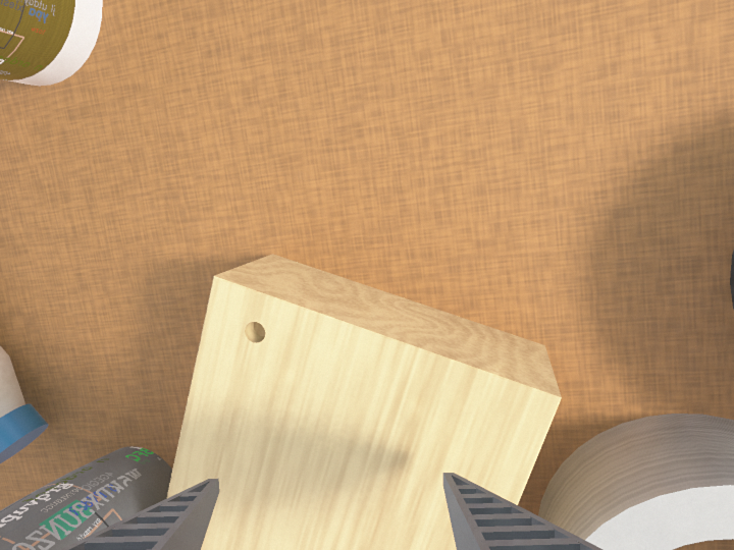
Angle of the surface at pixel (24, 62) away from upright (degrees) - 0 deg
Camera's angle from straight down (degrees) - 17 deg
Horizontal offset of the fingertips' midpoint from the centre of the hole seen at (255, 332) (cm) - 5.0 cm
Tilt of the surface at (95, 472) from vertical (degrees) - 8 deg
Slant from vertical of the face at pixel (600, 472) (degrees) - 0 deg
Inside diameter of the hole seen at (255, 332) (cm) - 0.7 cm
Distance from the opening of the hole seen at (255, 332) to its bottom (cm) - 0.7 cm
